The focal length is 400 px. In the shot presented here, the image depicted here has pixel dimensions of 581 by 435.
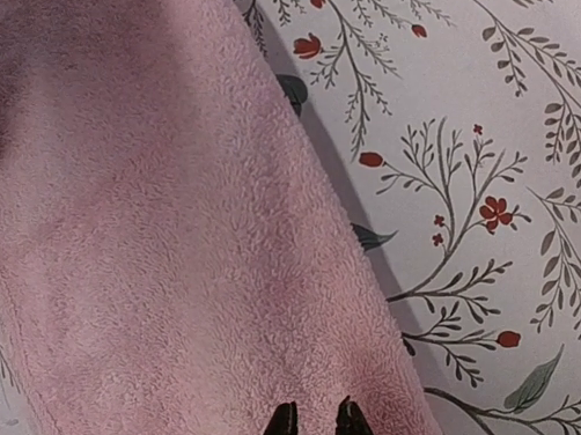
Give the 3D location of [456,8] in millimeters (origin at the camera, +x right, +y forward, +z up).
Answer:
(71, 145, 91)

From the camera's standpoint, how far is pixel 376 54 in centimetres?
14.4

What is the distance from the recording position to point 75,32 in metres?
0.148

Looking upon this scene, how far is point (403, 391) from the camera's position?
0.120 m

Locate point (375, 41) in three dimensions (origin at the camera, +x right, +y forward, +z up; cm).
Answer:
(3.3, 14.5, 7.1)

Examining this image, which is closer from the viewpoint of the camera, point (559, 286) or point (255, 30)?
point (559, 286)

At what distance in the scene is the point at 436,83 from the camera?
5.53 inches

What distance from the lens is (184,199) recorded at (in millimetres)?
133

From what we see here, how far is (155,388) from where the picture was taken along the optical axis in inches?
4.97

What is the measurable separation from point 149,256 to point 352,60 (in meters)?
0.105

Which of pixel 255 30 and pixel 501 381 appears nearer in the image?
pixel 501 381

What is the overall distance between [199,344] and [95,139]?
0.284 ft

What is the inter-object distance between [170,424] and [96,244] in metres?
0.070

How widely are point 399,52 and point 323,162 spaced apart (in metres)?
0.056

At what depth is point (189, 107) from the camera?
0.137m

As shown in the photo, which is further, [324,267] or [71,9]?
[71,9]

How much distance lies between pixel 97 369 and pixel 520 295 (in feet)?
0.524

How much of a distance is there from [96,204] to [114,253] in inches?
0.80

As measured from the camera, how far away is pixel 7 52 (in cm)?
15.1

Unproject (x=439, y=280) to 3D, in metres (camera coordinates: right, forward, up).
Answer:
(0.052, 0.131, -0.022)

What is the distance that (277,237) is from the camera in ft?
0.421
